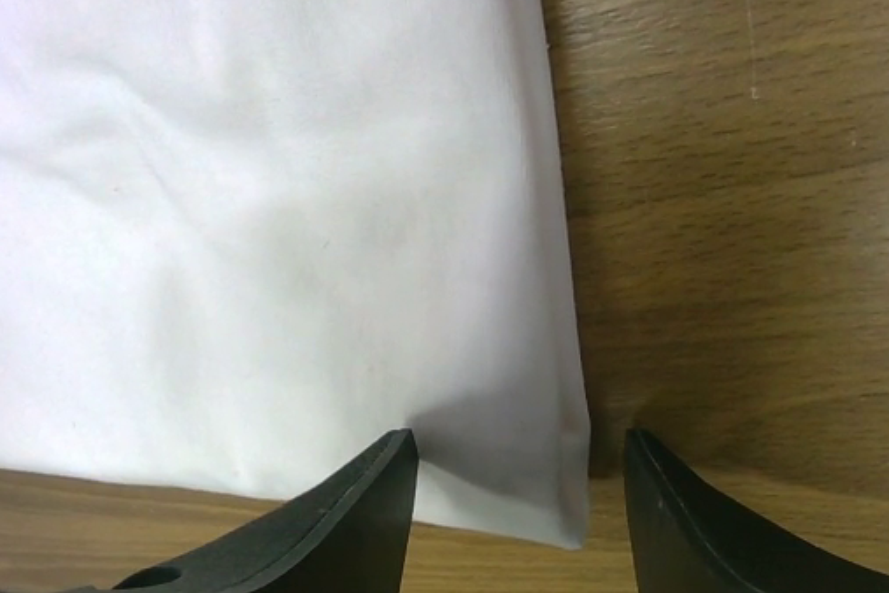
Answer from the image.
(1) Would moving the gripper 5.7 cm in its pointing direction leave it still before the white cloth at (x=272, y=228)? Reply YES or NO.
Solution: NO
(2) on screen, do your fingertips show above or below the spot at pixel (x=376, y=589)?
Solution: above
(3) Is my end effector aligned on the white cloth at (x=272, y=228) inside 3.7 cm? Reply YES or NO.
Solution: NO
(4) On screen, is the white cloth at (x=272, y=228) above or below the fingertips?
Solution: above
